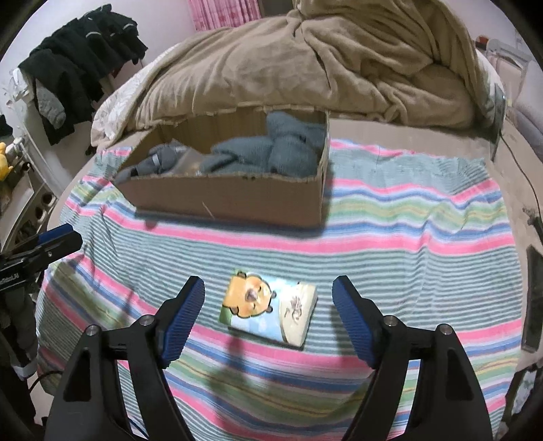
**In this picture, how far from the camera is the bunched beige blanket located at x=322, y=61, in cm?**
30.9 centimeters

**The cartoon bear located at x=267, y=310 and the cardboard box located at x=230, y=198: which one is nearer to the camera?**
the cartoon bear

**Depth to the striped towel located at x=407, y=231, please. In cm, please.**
15.9 centimeters

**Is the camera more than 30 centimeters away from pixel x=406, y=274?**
no

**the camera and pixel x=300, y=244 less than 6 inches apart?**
no

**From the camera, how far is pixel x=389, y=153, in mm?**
248 millimeters

